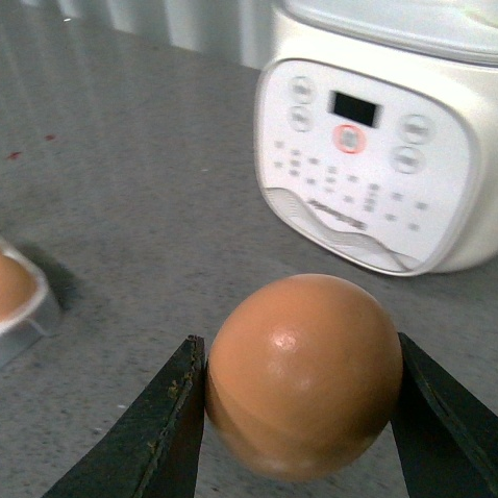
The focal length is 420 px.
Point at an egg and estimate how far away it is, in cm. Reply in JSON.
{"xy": [304, 377], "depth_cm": 7.6}
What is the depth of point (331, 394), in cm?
7.6
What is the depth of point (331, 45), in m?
0.23
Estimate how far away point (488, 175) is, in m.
0.22
